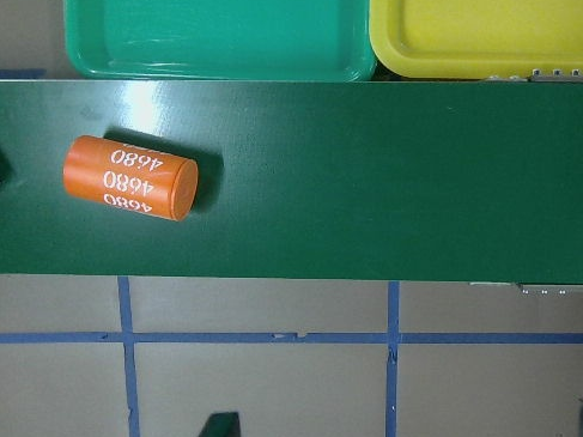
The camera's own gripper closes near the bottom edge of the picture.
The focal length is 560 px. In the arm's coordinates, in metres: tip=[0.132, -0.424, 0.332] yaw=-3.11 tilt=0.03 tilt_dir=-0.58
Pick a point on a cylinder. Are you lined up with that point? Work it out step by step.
Cylinder: pixel (116, 174)
Where the gripper would land: (390, 264)
Offset right in the picture ≈ -0.193 m
Offset up in the picture ≈ 0.073 m
Picture right, in the arm's axes = (cos(yaw), sin(yaw)) = (cos(-3.11), sin(-3.11)) = (-1.000, -0.032)
Picture up, in the arm's axes = (-sin(yaw), cos(yaw)) = (0.032, -1.000)
Move = offset right × picture right + offset up × picture up = -0.193 × (-1.000, -0.032) + 0.073 × (0.032, -1.000) = (0.195, -0.067) m
Target = tip + move = (0.132, -0.424) + (0.195, -0.067) = (0.327, -0.491) m
Length of the move = √(0.195² + (-0.067)²) = 0.206 m
Lined up (within 0.02 m)? 0.206 ≥ 0.02, so no
